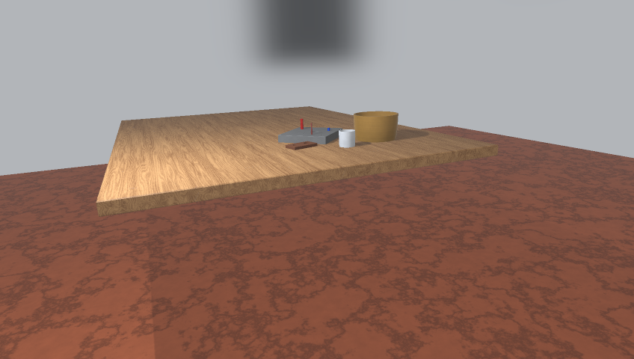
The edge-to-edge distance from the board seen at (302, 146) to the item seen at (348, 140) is 2.4 inches.
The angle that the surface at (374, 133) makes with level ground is 84°.
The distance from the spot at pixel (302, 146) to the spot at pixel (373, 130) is 8.4 inches.
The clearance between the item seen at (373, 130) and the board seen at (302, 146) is 5.3 inches.
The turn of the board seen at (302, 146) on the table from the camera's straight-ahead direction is 52°.
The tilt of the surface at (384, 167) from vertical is 0°.
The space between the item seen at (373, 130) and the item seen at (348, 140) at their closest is 2.0 inches.
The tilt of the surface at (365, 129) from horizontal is 85°.
